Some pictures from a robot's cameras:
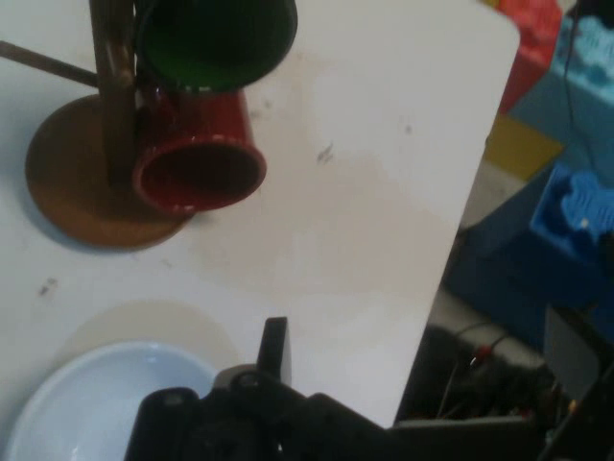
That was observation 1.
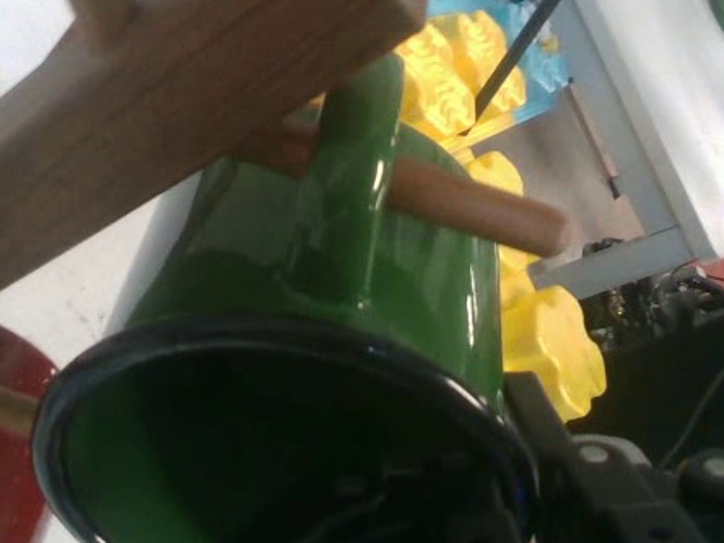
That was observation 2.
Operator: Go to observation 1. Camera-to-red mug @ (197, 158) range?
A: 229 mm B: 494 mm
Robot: B: 494 mm
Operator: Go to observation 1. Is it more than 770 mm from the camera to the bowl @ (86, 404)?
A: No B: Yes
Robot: A: No
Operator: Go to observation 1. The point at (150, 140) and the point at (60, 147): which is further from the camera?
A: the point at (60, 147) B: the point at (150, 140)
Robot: A: the point at (60, 147)
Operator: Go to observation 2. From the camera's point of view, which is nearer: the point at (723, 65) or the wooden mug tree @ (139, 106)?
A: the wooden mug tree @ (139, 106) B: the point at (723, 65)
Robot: A: the wooden mug tree @ (139, 106)
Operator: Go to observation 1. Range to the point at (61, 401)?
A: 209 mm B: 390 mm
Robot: B: 390 mm
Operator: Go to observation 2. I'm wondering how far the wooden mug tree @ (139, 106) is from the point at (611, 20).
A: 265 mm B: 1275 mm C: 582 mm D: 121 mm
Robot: B: 1275 mm
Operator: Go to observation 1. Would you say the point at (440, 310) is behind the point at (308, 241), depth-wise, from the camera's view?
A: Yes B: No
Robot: A: Yes
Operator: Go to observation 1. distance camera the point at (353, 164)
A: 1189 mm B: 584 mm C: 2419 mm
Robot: B: 584 mm
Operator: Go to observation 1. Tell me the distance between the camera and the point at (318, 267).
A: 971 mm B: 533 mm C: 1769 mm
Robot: B: 533 mm
